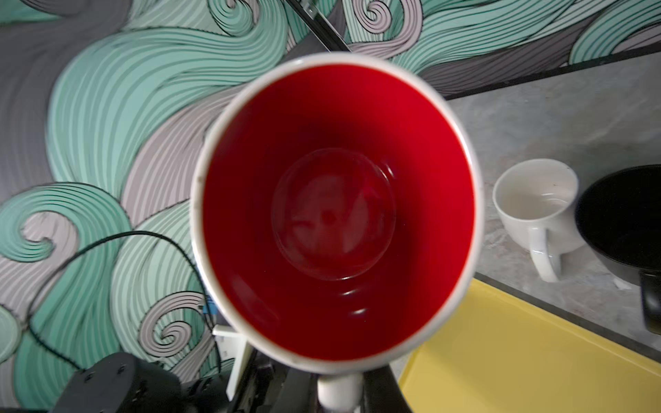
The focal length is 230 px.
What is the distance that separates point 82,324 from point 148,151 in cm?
36.3

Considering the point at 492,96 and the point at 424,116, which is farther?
the point at 492,96

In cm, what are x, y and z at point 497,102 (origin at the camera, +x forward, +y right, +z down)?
(47.6, 32.3, -19.2)

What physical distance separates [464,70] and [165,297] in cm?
86.3

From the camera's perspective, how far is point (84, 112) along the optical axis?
441 mm

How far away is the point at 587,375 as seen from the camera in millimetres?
237

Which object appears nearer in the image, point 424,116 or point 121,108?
point 424,116

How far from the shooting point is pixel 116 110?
1.518ft

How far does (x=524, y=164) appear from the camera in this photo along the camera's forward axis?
29.6cm

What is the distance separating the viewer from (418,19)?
50.2 centimetres

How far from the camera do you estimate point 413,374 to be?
356mm

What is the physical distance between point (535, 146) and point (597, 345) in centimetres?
27.2

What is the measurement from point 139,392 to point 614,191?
447mm

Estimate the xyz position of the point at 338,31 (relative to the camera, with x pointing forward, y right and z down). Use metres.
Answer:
(0.636, -0.002, -0.440)

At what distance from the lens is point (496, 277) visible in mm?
339

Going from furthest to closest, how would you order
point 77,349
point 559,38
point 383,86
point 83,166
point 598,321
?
point 77,349 → point 83,166 → point 559,38 → point 598,321 → point 383,86

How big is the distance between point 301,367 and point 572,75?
1.877 feet

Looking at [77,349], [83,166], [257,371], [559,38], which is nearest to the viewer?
[257,371]

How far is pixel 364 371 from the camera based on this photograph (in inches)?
2.56

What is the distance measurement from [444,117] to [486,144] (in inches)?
18.53

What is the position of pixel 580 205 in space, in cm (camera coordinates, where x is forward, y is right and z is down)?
(22.5, 23.3, 0.3)

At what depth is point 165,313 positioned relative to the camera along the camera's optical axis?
556 mm
